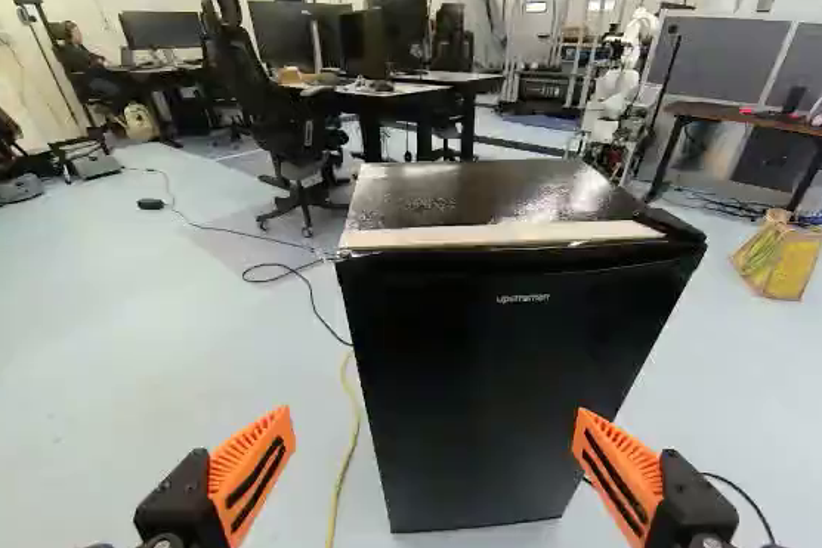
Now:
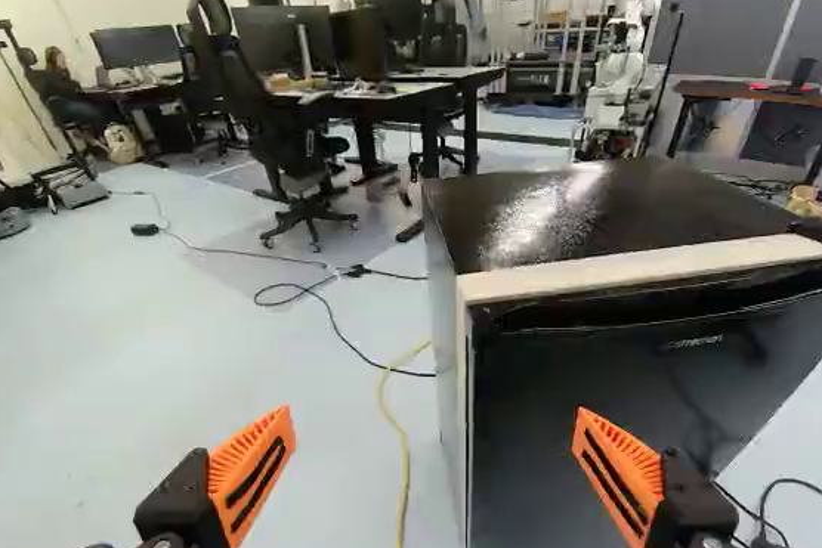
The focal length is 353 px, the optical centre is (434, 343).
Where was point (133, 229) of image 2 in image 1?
[140, 203]
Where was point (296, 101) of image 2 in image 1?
[298, 92]
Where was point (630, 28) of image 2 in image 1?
[625, 46]
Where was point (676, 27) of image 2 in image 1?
[674, 48]
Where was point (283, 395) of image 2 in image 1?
[256, 366]
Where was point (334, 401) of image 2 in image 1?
[300, 370]
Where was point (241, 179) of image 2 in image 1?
[250, 164]
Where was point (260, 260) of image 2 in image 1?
[254, 240]
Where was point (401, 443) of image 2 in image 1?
[354, 412]
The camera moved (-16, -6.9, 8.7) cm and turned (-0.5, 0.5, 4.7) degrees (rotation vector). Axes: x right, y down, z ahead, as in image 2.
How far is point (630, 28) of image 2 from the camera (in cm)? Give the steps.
In image 1: (625, 46)
Lens distortion: too large to triangulate
Depth ≈ 215.4 cm
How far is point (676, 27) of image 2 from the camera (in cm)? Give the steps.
In image 1: (674, 48)
Lens distortion: too large to triangulate
Depth ≈ 231.9 cm
